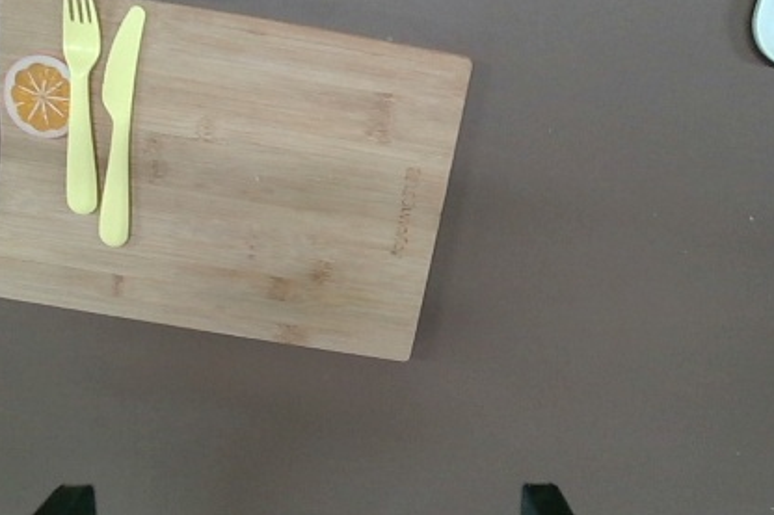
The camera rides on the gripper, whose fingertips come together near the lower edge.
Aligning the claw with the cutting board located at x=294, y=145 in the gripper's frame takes 3.4cm to the left and 8.9cm up.
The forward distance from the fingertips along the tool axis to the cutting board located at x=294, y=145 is 36.3cm.
